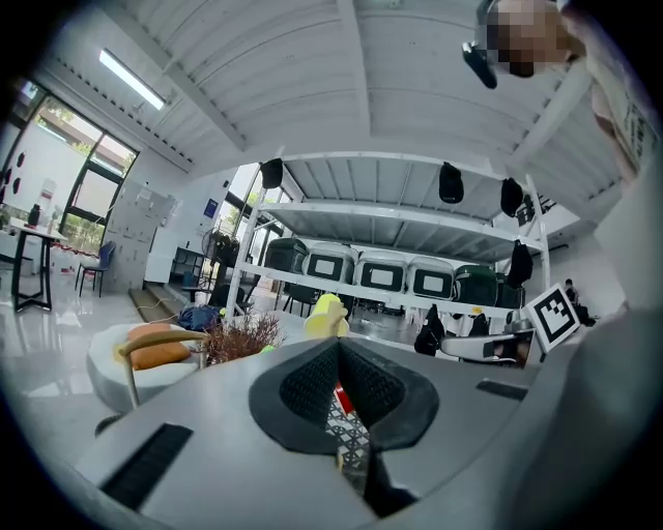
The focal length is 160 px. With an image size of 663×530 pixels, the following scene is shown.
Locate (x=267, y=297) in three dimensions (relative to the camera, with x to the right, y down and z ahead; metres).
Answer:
(-2.084, 1.077, 4.517)

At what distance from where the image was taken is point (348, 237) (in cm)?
134.3

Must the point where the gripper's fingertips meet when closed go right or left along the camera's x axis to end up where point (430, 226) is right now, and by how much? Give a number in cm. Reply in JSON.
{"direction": "right", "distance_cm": 50.7}

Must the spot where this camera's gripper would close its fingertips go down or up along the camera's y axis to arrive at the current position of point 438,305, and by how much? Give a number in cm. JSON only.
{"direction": "down", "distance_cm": 14.3}

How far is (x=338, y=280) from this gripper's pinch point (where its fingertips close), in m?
0.81

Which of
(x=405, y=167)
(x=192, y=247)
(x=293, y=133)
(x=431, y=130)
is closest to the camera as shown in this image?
(x=405, y=167)

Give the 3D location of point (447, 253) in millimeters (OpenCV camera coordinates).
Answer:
(924, -80, 1138)

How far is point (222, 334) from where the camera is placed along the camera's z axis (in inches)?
10.78

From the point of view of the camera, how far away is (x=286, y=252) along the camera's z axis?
40.79 inches

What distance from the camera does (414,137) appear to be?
1376mm

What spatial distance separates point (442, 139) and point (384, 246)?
1501mm

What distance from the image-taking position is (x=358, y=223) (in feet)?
3.29

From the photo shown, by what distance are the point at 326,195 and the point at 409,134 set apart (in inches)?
48.83

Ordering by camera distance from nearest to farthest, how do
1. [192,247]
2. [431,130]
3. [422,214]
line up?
1. [422,214]
2. [431,130]
3. [192,247]

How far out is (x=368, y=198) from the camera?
1.38 m

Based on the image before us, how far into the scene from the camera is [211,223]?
3.39 m

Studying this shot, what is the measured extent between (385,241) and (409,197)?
0.44m

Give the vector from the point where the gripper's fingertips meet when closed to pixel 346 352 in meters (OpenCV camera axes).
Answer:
(-0.001, 0.007, -0.014)

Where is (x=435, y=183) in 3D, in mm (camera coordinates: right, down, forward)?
(716, -567, 938)

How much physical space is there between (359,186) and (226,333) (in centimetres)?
131.7

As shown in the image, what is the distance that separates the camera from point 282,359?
73 mm

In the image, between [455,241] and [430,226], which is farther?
[455,241]

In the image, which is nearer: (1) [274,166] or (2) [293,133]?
(1) [274,166]

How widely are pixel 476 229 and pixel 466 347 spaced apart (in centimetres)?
81.7

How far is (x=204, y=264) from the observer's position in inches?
128.34

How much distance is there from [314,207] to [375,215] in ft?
1.15

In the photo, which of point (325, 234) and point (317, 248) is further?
point (325, 234)
